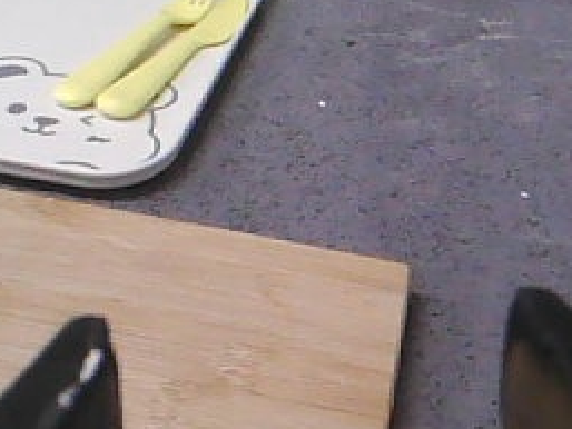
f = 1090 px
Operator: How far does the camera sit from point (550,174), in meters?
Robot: About 0.530 m.
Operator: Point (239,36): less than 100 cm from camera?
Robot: Yes.
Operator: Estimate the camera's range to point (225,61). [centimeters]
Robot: About 57.5 cm.
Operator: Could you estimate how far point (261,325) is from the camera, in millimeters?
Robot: About 394 mm.
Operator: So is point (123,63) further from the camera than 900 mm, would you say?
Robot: No.
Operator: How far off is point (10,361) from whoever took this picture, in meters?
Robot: About 0.370 m.
